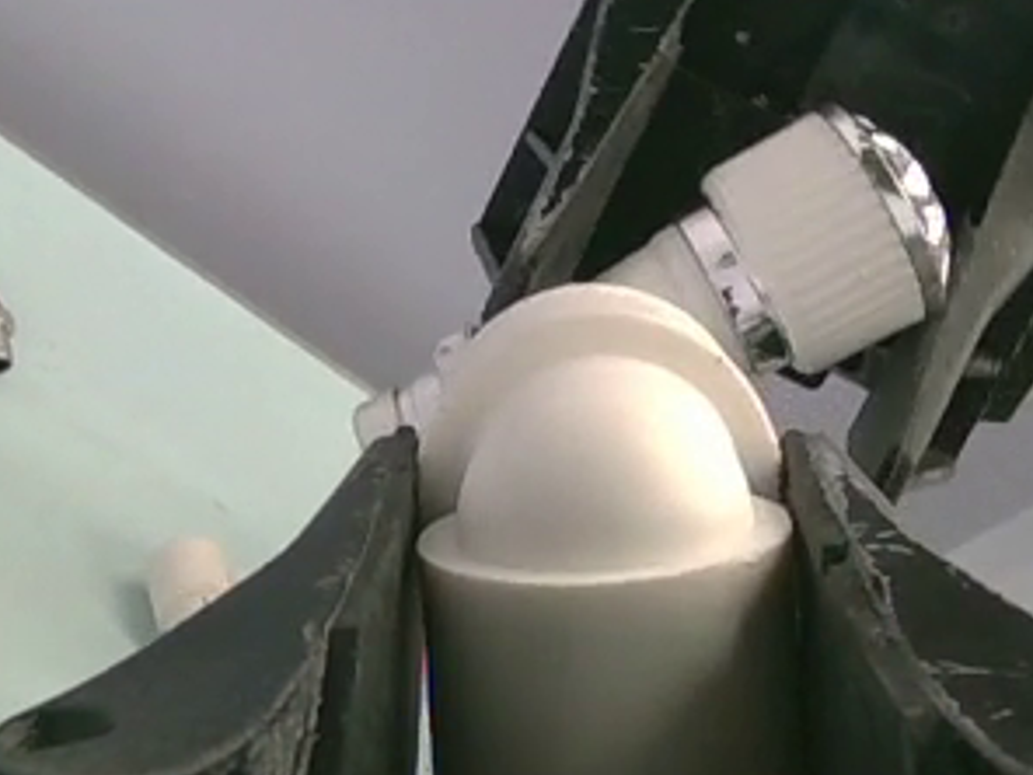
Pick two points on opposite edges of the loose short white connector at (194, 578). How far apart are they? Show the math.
Real size ~ 3.6 cm
Endpoints: (147, 594), (230, 567)
Size in pixels = sqrt((230 - 147)**2 + (594 - 567)**2) = 87 px
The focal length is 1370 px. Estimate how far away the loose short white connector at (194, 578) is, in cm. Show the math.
Distance = focal length * real size / size in pixels = 1370 * 3.6 / 87 = 56.7 cm
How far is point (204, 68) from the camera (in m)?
0.831
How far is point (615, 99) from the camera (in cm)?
24.2
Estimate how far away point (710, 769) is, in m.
0.117
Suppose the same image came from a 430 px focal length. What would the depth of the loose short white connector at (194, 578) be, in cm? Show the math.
Distance = focal length * real size / size in pixels = 430 * 3.6 / 87 = 17.8 cm
